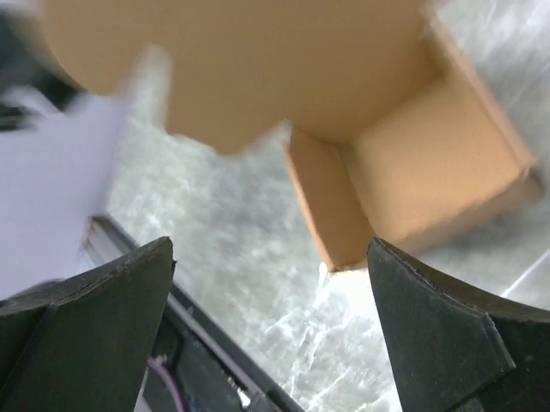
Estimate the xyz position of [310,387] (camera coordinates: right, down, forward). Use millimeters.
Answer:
(24, 151, 276)

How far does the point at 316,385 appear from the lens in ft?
0.896

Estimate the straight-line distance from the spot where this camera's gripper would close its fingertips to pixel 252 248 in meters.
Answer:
0.200

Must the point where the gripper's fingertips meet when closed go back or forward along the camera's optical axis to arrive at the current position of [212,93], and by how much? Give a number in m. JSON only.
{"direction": "forward", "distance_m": 0.048}

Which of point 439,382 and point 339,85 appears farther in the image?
point 339,85

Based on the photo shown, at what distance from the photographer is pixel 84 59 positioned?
165mm

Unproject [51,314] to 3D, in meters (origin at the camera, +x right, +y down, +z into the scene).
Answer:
(-0.049, 0.024, 0.072)

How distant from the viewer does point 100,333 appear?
9.1cm

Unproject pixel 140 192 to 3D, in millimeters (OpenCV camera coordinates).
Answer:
(-225, -18, 540)

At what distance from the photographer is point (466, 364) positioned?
2.76 inches

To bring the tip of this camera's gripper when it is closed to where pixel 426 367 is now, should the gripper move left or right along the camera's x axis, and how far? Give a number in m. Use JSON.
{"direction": "right", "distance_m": 0.044}

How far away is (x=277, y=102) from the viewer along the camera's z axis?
216mm

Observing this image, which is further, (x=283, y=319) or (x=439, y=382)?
(x=283, y=319)

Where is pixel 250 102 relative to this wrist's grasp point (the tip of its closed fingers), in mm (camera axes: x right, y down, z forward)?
(-14, -81, 60)

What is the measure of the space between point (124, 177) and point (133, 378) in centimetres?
54.5

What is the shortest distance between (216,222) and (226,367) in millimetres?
156

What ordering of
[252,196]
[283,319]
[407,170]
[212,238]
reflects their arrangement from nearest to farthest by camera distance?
1. [407,170]
2. [283,319]
3. [252,196]
4. [212,238]

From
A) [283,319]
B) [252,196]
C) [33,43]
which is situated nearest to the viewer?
[33,43]

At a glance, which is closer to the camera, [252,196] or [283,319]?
[283,319]

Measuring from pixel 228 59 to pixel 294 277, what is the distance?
19.4cm

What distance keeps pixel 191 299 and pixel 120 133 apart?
0.400 m

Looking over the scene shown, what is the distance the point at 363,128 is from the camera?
265mm

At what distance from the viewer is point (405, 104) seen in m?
0.249

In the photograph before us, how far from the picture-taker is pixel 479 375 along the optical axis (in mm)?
65

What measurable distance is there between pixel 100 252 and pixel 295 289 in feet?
1.504

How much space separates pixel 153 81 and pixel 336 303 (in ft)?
1.595

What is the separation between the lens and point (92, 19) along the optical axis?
15.2 cm
